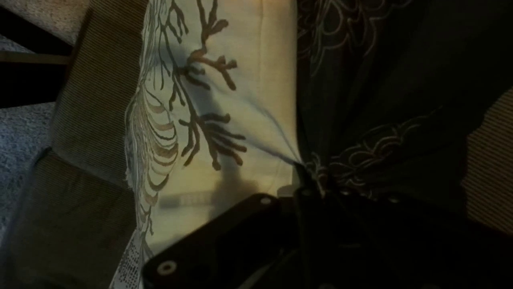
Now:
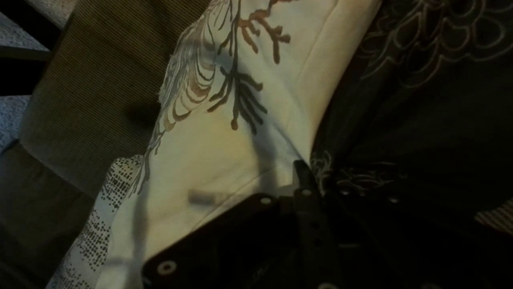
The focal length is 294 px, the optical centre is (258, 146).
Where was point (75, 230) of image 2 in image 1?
[121, 229]
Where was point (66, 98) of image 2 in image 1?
[97, 96]
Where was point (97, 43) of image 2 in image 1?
[121, 35]
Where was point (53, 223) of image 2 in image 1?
[98, 226]
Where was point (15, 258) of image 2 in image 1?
[63, 269]
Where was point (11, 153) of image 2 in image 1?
[45, 162]
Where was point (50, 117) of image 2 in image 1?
[83, 117]
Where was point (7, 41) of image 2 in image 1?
out of view
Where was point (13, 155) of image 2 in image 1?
[47, 164]
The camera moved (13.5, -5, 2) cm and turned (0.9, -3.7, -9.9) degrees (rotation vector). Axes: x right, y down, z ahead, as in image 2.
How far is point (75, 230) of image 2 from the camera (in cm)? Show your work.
Match in image 1: (121, 229)
Lens distortion: small
Without the rotation = (121, 229) rotated by (-0.9, 3.7, 9.9) degrees = (131, 209)
Disparity in x = 131 − 75 = 56 px
Pixels from centre = 131 − 258 = -127 px
Depth = (focal length × move right − pixels from centre × move ahead) / disparity = (294 × 13.5 − (-127) × 2) / 56 = (3969 − (-254)) / 56 = 4223 / 56 = 75.4 cm
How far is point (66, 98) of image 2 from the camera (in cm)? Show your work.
Match in image 1: (97, 96)
Lens distortion: small
Without the rotation = (97, 96) rotated by (-0.9, 3.7, 9.9) degrees = (131, 78)
Disparity in x = 131 − 66 = 65 px
Pixels from centre = 131 − 258 = -127 px
Depth = (focal length × move right − pixels from centre × move ahead) / disparity = (294 × 13.5 − (-127) × 2) / 65 = (3969 − (-254)) / 65 = 4223 / 65 = 65.0 cm
